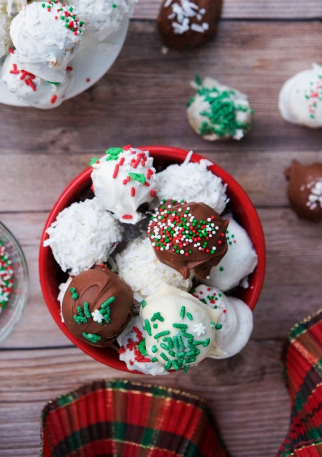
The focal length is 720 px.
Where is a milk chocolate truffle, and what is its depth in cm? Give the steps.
Pixel: (188, 236)
Opposite edges: (153, 214), (221, 258)
Apparent size = sqrt((221 - 153)^2 + (258 - 214)^2) = 81 px
True size: about 3.9 cm
Depth = focal length * true size / apparent size = 720 * 3.9 / 81 = 34.7 cm
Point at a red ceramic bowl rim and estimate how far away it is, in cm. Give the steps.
Pixel: (66, 200)
Opposite edges: (44, 297), (245, 193)
Apparent size = sqrt((245 - 44)^2 + (297 - 193)^2) = 226 px
True size: about 12.1 cm
Depth = focal length * true size / apparent size = 720 * 12.1 / 226 = 38.5 cm
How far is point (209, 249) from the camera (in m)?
0.34
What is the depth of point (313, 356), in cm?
43.1
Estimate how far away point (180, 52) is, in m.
0.45
